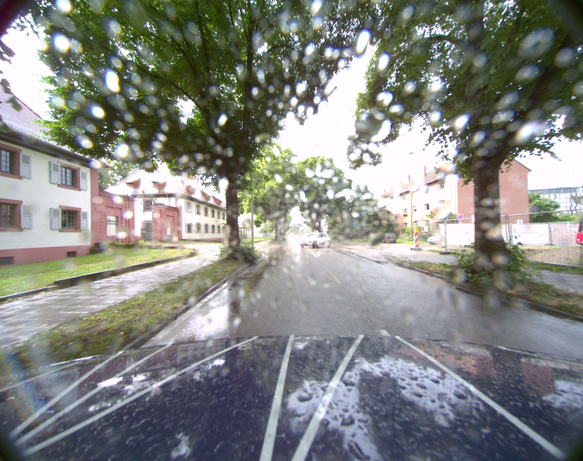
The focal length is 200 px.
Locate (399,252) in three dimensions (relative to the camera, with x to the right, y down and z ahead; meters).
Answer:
(7.53, 1.40, 14.42)

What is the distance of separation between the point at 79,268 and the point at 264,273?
780cm

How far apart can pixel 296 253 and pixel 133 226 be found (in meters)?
16.4

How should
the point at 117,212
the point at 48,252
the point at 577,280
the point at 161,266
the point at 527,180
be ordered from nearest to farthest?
1. the point at 577,280
2. the point at 161,266
3. the point at 48,252
4. the point at 117,212
5. the point at 527,180

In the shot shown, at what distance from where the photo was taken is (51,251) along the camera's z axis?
12932 millimetres

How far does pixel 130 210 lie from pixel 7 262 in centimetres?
921

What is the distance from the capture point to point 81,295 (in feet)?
17.8

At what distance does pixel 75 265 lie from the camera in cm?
947

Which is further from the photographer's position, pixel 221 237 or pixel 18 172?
pixel 221 237

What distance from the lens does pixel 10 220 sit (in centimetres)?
1160

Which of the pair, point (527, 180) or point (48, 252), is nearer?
point (48, 252)

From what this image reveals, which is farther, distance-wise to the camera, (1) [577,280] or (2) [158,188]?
(2) [158,188]

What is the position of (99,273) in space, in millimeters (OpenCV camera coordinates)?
(-6985, 1472, 7401)

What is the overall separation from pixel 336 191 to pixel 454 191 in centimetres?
1805

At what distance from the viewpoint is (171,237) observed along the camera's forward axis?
26.5 m

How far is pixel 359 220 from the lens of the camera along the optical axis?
116 ft

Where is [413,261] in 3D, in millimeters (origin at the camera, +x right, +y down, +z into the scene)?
(5985, 1420, 10180)

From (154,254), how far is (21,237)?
6547mm

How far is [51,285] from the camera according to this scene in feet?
19.3

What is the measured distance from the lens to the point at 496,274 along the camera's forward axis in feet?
17.2

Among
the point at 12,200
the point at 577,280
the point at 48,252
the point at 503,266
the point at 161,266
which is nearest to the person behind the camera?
the point at 503,266

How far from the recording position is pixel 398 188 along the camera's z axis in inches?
1842

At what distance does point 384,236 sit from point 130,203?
29.5 m
